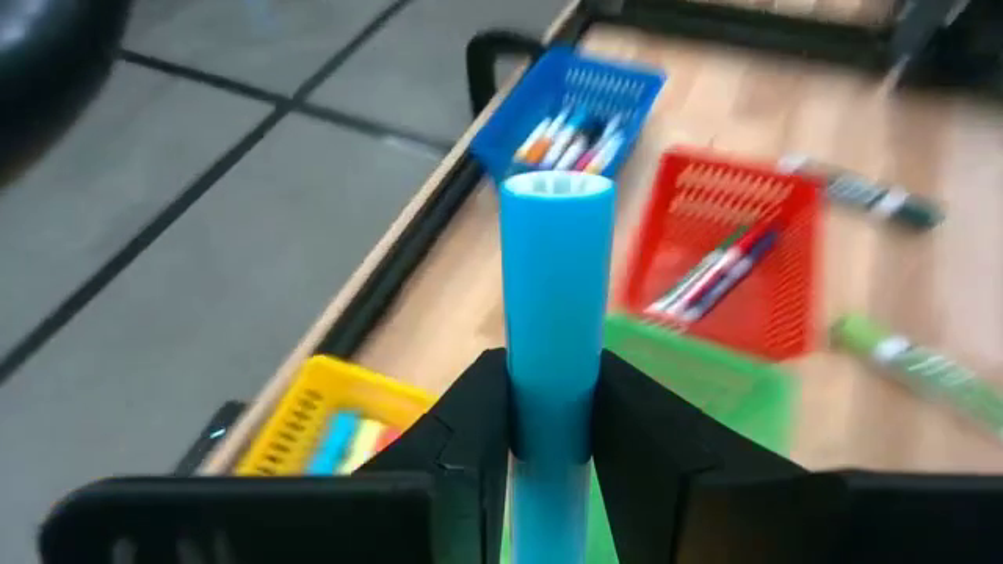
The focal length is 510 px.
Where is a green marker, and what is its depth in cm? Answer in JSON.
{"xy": [942, 381], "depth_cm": 31.3}
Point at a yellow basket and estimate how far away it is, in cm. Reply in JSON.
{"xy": [336, 384], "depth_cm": 32.0}
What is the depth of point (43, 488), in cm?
125.2
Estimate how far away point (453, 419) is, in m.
0.072
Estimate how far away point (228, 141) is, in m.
1.977
